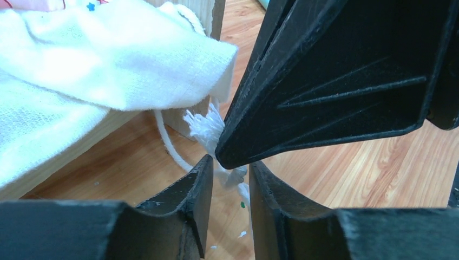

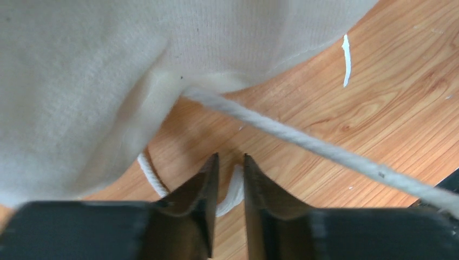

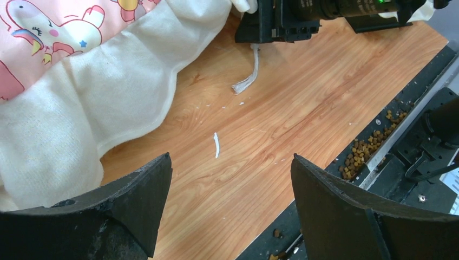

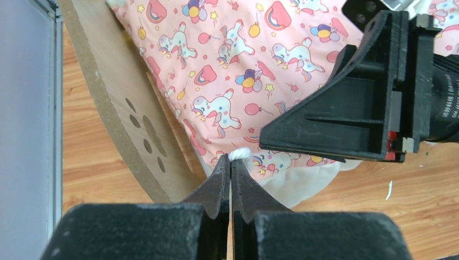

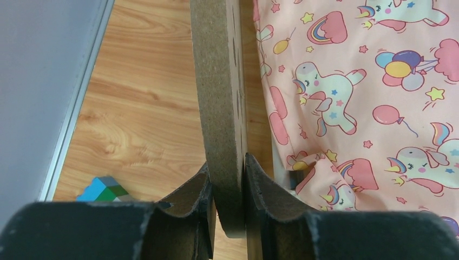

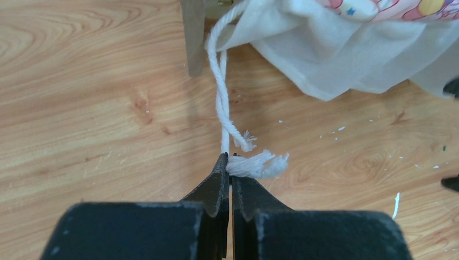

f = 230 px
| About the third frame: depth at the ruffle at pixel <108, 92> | 17.2 cm |
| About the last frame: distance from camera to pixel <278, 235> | 3.2 cm |
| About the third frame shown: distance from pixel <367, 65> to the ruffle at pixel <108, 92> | 41.1 cm |
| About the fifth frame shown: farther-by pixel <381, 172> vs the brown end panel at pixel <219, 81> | 9.9 cm |
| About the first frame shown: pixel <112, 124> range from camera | 13.9 cm |
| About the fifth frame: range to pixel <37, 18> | 33.2 cm |
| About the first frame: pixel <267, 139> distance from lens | 9.6 cm |
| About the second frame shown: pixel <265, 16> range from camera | 7.0 cm |
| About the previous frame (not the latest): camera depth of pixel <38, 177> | 38.3 cm |
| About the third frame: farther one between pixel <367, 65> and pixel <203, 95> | pixel <367, 65> |
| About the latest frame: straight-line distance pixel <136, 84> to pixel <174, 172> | 9.3 cm |
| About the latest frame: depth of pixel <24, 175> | 20.7 cm |
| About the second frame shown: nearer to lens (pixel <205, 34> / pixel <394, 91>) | pixel <205, 34> |
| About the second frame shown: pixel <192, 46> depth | 7.5 cm |
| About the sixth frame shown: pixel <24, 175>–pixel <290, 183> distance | 24.9 cm |
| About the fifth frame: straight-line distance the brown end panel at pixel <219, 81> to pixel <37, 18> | 39.8 cm |
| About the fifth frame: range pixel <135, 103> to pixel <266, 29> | 22.8 cm |
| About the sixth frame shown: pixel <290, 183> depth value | 24.2 cm |
